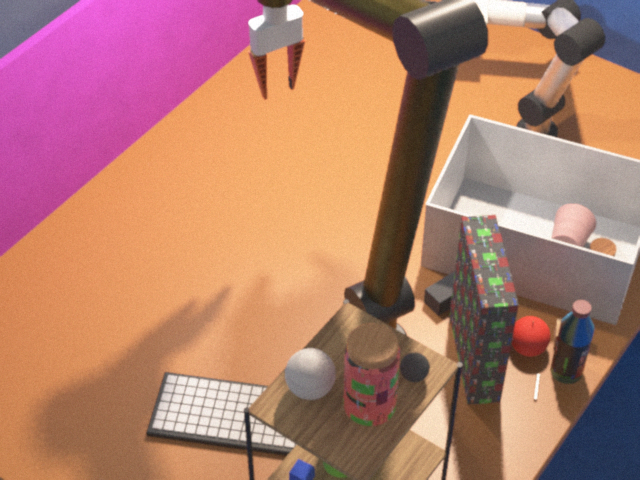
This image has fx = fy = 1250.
1. Estimate the camera's range to the surface at x=171, y=256. Measure in centimetres. Round it.
Approx. 240cm
2. Less than 90cm between the lens and the ball @ x=414, y=367?
No
3. Checking: how far is the bottle @ x=573, y=344 from my camera right now (centimetres)? Round it.
Approx. 212cm
4. depth from camera for the box @ x=482, y=309
Measure in centimetres. Round it.
Approx. 198cm
5. how far the bottle @ x=573, y=344 from the box @ x=482, y=309
Measure in centimetres. Round it.
Approx. 23cm
6. If I drew a straight line from the surface at x=503, y=218 to the ball @ x=414, y=367, how long would it be (centimetres)? Round it.
Approx. 89cm
7. Distance of the surface at x=583, y=156 from camera < 400cm?
Yes
